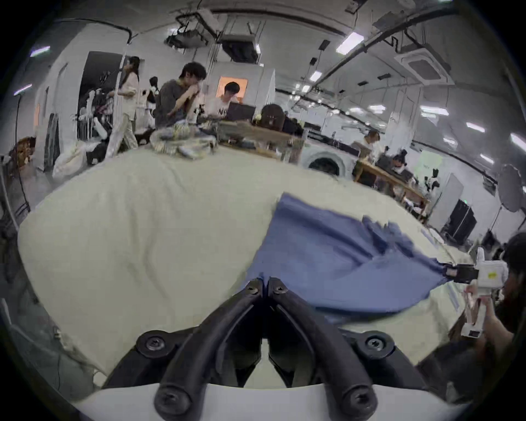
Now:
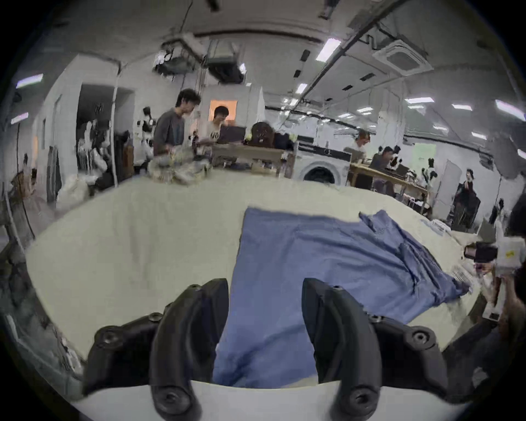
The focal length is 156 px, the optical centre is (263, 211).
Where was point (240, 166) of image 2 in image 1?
[245, 145]
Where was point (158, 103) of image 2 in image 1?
[166, 75]
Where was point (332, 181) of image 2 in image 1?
[337, 173]
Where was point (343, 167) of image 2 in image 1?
[350, 161]
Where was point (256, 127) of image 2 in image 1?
[267, 109]
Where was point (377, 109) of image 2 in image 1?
[389, 109]
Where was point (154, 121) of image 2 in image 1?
[158, 91]
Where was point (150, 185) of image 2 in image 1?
[152, 158]
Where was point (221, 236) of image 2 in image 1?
[228, 220]
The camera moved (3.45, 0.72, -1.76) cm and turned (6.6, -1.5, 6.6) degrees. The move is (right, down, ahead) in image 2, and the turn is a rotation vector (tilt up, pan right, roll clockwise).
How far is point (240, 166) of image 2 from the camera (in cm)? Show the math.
In image 1: (245, 145)
Lens distortion: small
Corrected for the turn = (245, 145) rotated by (-6.6, 1.5, -6.6) degrees = (244, 168)
Disparity in x = 244 − 240 = 4 px, too small to triangulate
Estimated depth ≈ 197.7 cm
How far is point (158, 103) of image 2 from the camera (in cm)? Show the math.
In image 1: (166, 75)
Lens distortion: too large to triangulate
Estimated depth ≈ 351.8 cm
